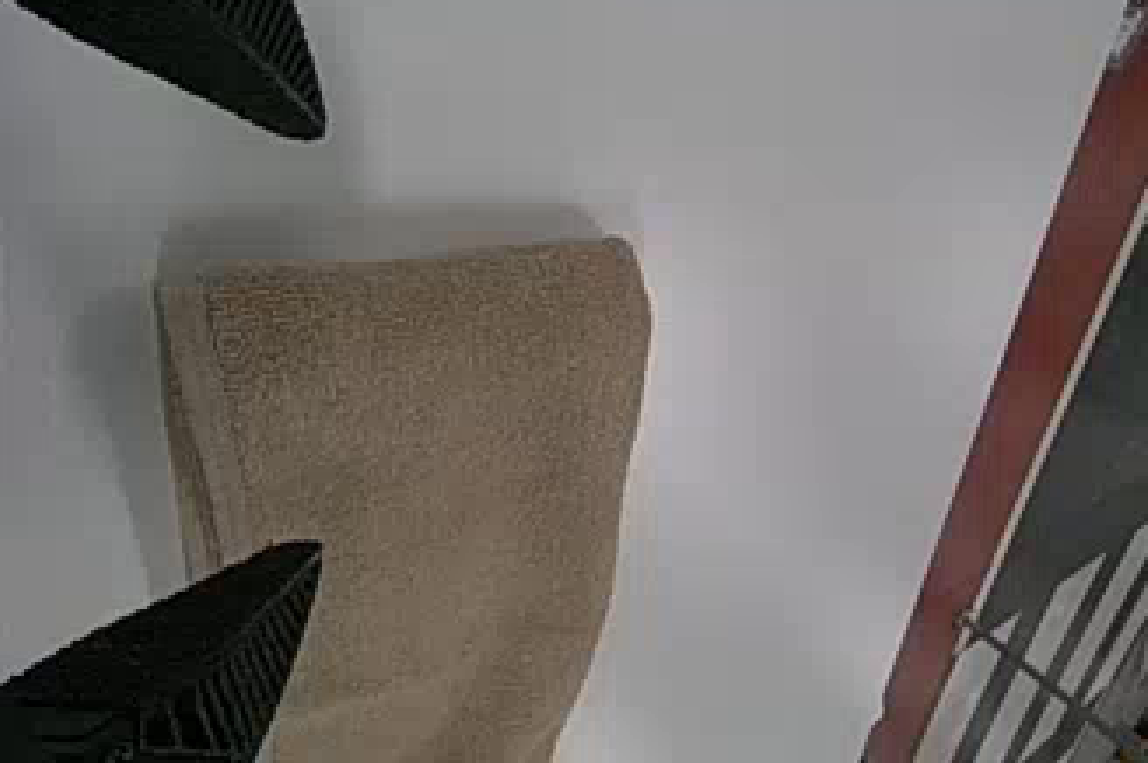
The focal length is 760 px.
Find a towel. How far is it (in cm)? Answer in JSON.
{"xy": [404, 393], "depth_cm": 25.5}
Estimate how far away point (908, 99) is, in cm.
37.5
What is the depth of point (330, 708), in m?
0.30
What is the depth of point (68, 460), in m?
0.22
